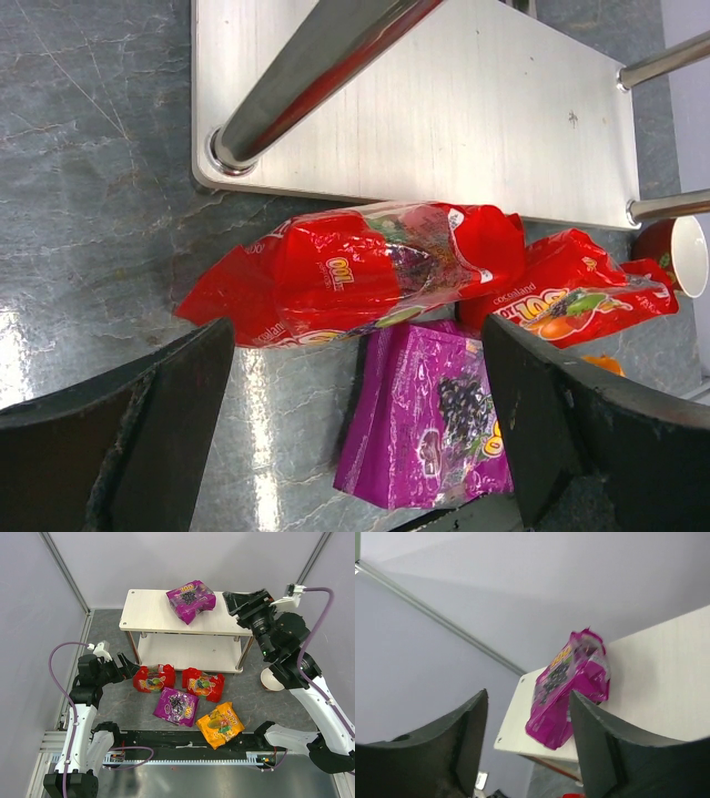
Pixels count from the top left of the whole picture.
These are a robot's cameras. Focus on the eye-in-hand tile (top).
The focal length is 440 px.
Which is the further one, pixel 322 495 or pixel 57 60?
pixel 322 495

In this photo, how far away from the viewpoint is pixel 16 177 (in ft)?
0.806

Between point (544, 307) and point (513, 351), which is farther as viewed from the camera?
point (544, 307)

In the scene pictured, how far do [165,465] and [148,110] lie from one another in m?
0.254

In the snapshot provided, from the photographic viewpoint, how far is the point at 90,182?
26.5 centimetres

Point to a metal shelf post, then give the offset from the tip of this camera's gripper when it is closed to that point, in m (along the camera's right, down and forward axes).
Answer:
(300, 77), offset (-0.020, -0.088, 0.010)

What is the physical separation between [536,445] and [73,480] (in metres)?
0.091

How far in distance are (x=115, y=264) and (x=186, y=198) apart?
62mm

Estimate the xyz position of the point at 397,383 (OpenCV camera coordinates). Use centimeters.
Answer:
(2.6, 8.4, 31.5)

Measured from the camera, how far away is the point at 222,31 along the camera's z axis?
25.1 cm

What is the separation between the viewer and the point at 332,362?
1.140 ft

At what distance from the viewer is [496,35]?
1.269 ft

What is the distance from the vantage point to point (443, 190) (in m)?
0.338

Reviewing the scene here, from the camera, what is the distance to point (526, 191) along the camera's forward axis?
39.4 centimetres

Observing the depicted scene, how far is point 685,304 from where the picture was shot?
0.704 m

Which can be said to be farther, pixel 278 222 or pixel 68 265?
pixel 278 222

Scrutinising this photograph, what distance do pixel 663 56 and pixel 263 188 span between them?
1.508 feet

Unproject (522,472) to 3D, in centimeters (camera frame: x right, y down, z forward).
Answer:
(3.9, 5.0, 10.5)
